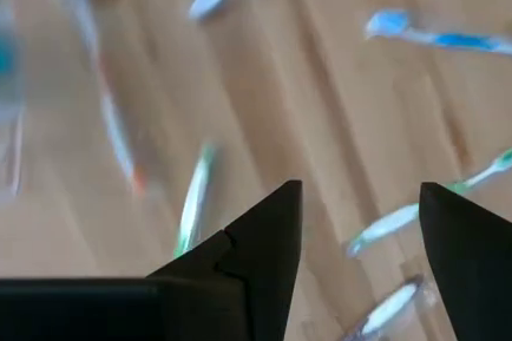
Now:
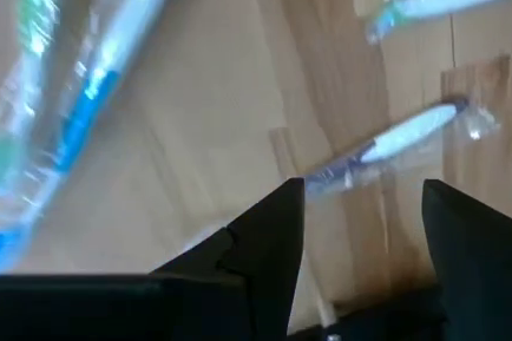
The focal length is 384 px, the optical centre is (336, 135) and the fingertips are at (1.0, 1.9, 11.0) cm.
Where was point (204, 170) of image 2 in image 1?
out of view
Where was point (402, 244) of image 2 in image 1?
out of view
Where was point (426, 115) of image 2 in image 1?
[397, 294]
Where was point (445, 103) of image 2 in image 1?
[407, 283]
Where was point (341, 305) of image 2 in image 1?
out of view
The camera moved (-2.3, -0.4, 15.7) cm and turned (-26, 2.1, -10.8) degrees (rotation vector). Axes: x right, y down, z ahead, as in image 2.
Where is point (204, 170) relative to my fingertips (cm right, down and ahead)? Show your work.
Same point in image 1: out of view, so can't triangulate
Estimated depth ≈ 20.9 cm
Right of the camera = (x − centre x) × depth ÷ focal length = (204 − 336) × 20.9 ÷ 384 = -7.2 cm
Down from the camera = (y − centre y) × depth ÷ focal length = (170 − 135) × 20.9 ÷ 384 = 1.9 cm
From the fingertips = (right, down, depth) − fingertips = (-7.2, 1.9, 20.9) − (1.0, 1.9, 11.0) = (-8.2, 0.0, 9.9) cm
Would the fingertips close on that exact spot? no
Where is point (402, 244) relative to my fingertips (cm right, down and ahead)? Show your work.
Same point in image 1: out of view, so can't triangulate
Estimated depth ≈ 26.8 cm
Right of the camera = (x − centre x) × depth ÷ focal length = (402 − 336) × 26.8 ÷ 384 = 4.6 cm
Down from the camera = (y − centre y) × depth ÷ focal length = (244 − 135) × 26.8 ÷ 384 = 7.6 cm
From the fingertips = (right, down, depth) − fingertips = (4.6, 7.6, 26.8) − (1.0, 1.9, 11.0) = (3.6, 5.7, 15.8) cm
Would the fingertips close on that exact spot? no
